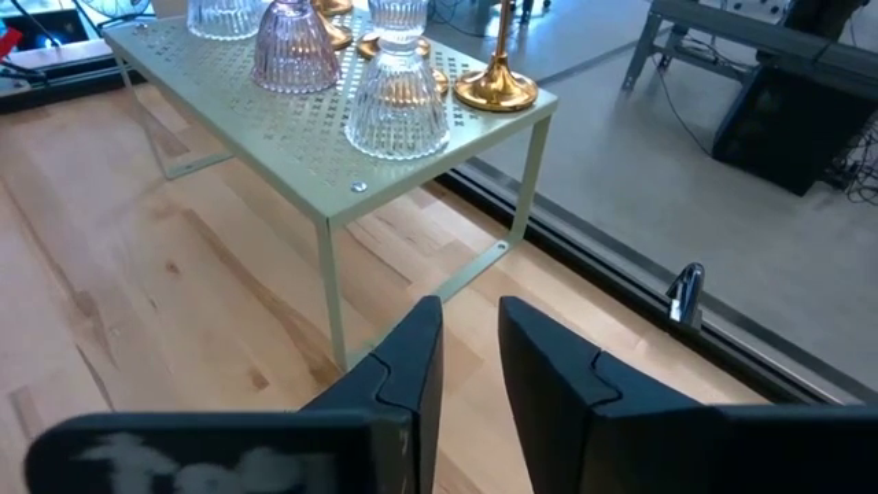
the gold holder at <491, 89> distance from lens ... 13.1 inches
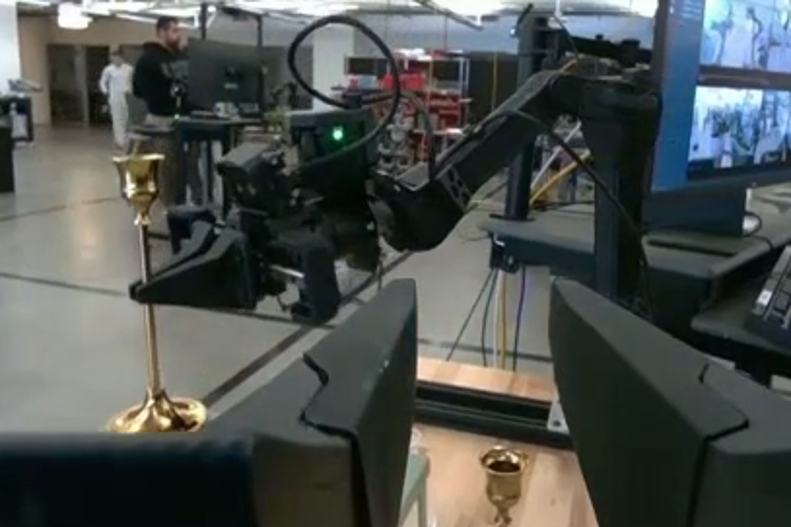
the tall gold candle stick holder at <166, 413> distance from lens ... 17.2 inches
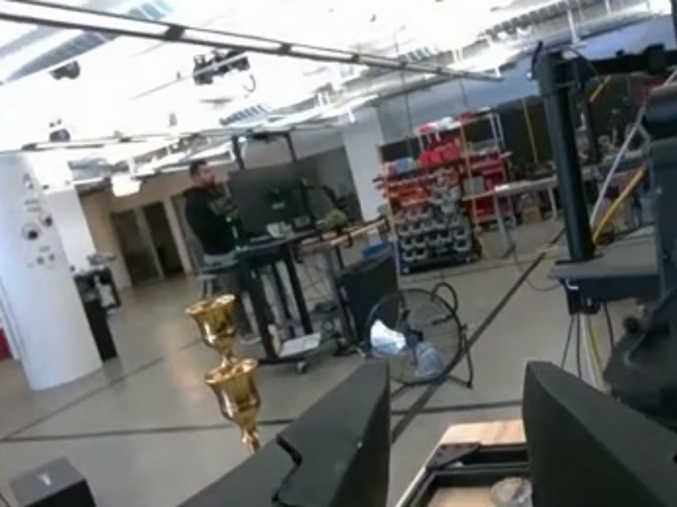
the tall gold candle stick holder at <233, 377> distance from lens ... 14.7 inches
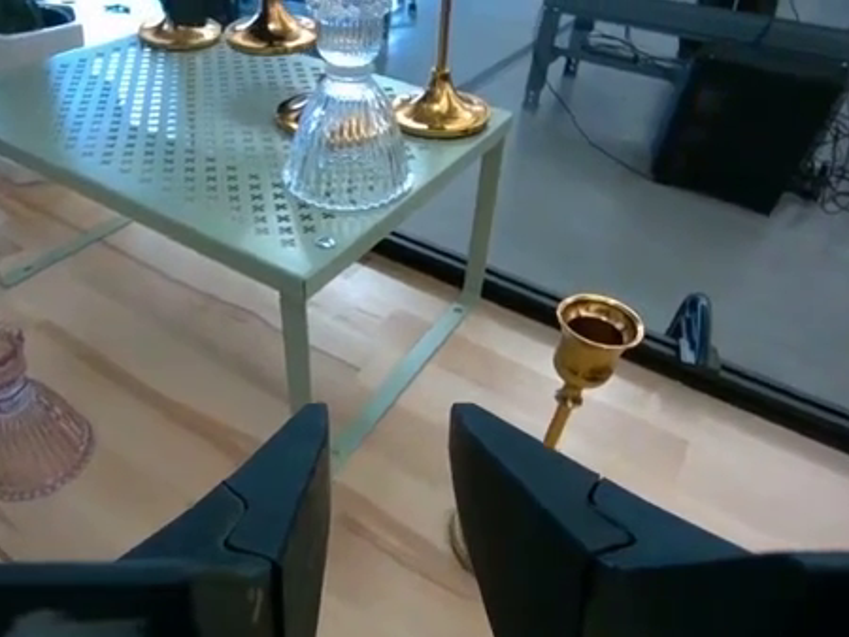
the gold holder at <600, 323> distance from lens ... 9.6 inches
